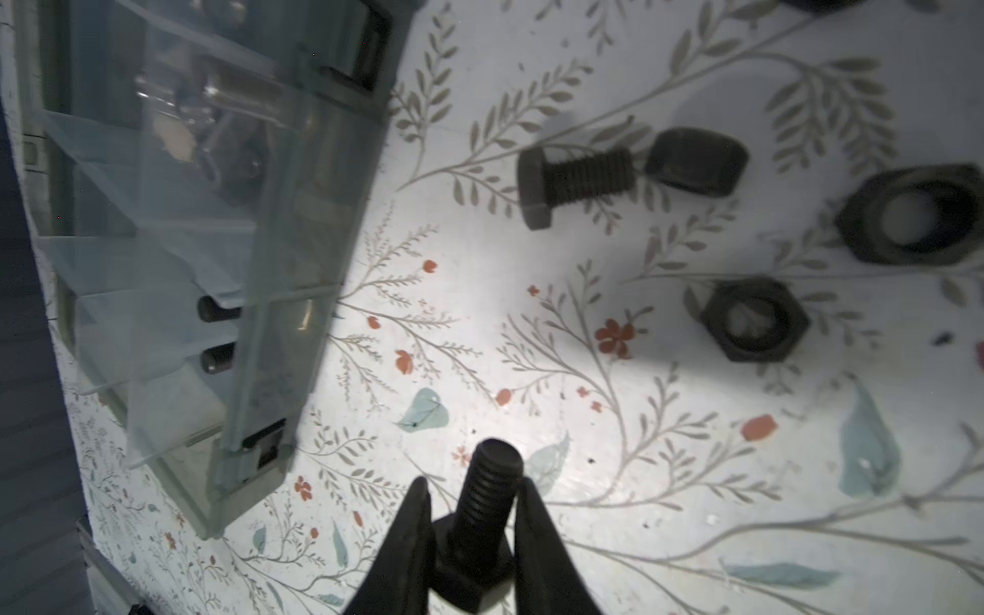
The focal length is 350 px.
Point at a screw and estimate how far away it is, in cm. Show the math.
Location: (493, 475)
Opposite edges: (460, 497), (509, 513)
Size in pixels = sqrt((509 - 460)**2 + (513 - 497)**2) = 52 px
Real size ~ 1.2 cm
Depth = focal length * real size / size in pixels = 350 * 1.2 / 52 = 8.1 cm
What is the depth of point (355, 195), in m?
0.15
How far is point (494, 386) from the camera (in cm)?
14.6
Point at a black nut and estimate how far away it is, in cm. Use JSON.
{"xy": [770, 347], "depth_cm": 9.3}
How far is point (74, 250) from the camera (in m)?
0.21
